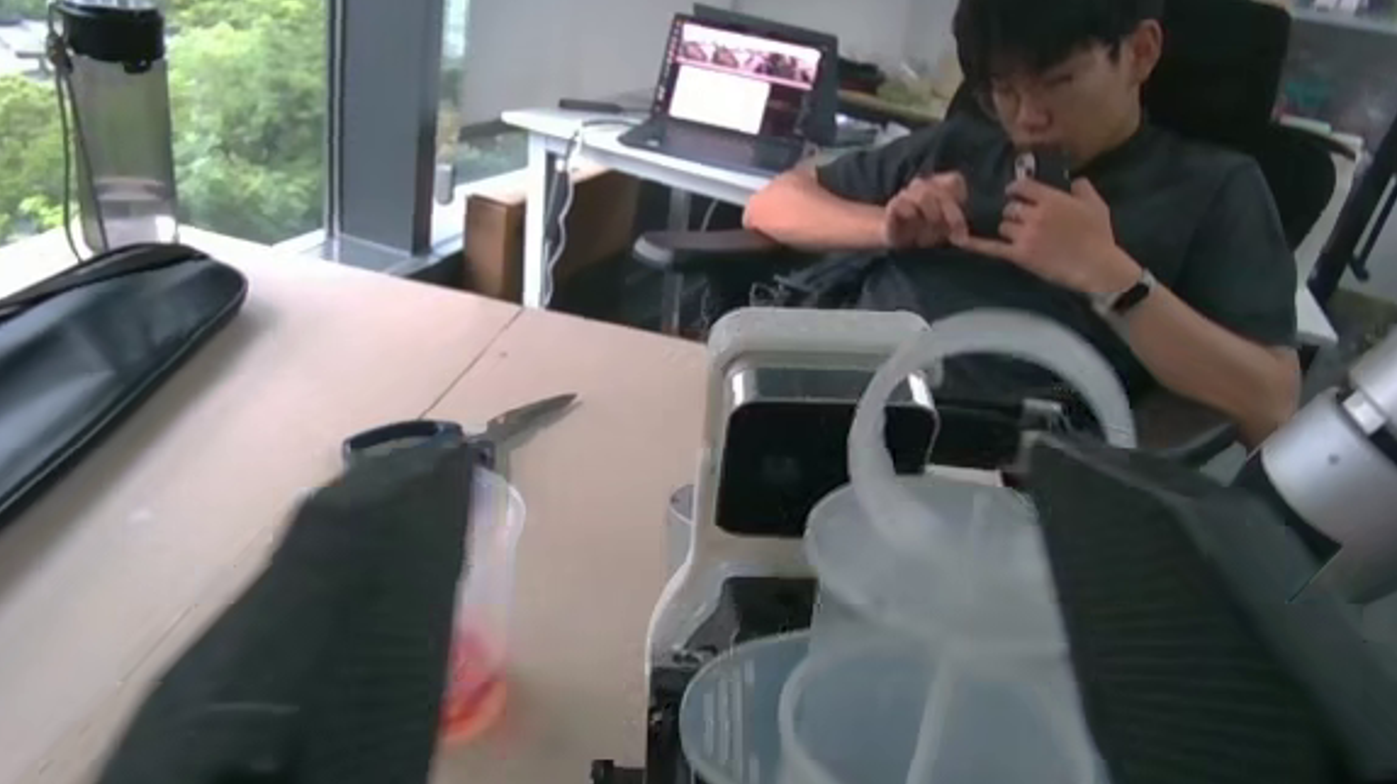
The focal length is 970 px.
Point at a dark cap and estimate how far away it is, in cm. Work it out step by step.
Pixel: (118, 30)
Edge pixels: (64, 29), (161, 29)
Size in pixels = 161 - 64 = 97 px
Actual size: about 6.4 cm
Depth = focal length * actual size / size in pixels = 970 * 6.4 / 97 = 64.0 cm
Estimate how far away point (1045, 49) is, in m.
0.956
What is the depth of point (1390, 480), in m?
0.310
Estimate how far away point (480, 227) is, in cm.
158.2
